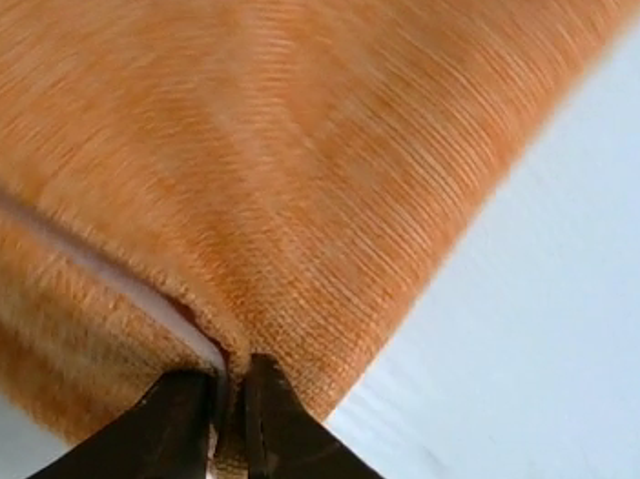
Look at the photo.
Operator: Compared to point 265,407, how much farther from the lens is point 507,197 (cm)?
Robot: Approximately 9.4 cm.
Operator: how far away is the placemat at 228,79 from the camera in this shot
Report lengths in cm.
Robot: Approximately 14.5 cm.
Operator: how far apart the placemat at 228,79 and point 130,368
Report lengths in cm.
Robot: Approximately 6.1 cm.
Operator: What distance is point 343,66 from the camera at (cm)?
Robot: Approximately 15.9 cm.
